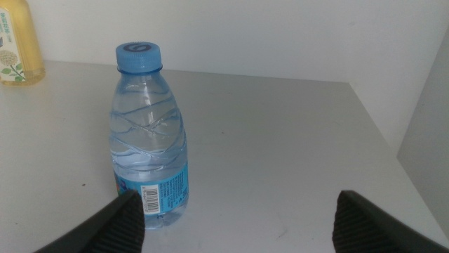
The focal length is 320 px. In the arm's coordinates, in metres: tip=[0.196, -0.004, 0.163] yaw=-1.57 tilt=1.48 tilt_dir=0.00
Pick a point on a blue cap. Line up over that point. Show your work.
Blue cap: pixel (139, 60)
Going straight down, the gripper lands: below the picture
Error right in the picture ≈ -0.064 m
Error up in the picture ≈ 0.118 m
Picture right, in the arm's axes = (cos(yaw), sin(yaw)) = (cos(-1.57), sin(-1.57)) = (0.001, -1.000)
Picture up, in the arm's axes = (-sin(yaw), cos(yaw)) = (1.000, 0.001)
Move = error right * picture right + error up * picture up = -0.064 * (0.001, -1.000) + 0.118 * (1.000, 0.001) = (0.118, 0.064) m
Goal = tip + move = (0.196, -0.004) + (0.118, 0.064) = (0.314, 0.060) m
Distance to move = sqrt(0.118^2 + 0.064^2) = 0.134 m
Lined up already (within 0.02 m)? 0.134 >= 0.02, so no
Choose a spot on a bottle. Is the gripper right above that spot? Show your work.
Bottle: pixel (147, 137)
Going straight down, the gripper lands: below the picture
Error right in the picture ≈ -0.063 m
Error up in the picture ≈ 0.121 m
Picture right, in the arm's axes = (cos(yaw), sin(yaw)) = (cos(-1.57), sin(-1.57)) = (0.001, -1.000)
Picture up, in the arm's axes = (-sin(yaw), cos(yaw)) = (1.000, 0.001)
Move = error right * picture right + error up * picture up = -0.063 * (0.001, -1.000) + 0.121 * (1.000, 0.001) = (0.121, 0.063) m
Goal = tip + move = (0.196, -0.004) + (0.121, 0.063) = (0.317, 0.059) m
Distance to move = sqrt(0.121^2 + 0.063^2) = 0.136 m
Lined up (within 0.02 m)? 0.136 >= 0.02, so no
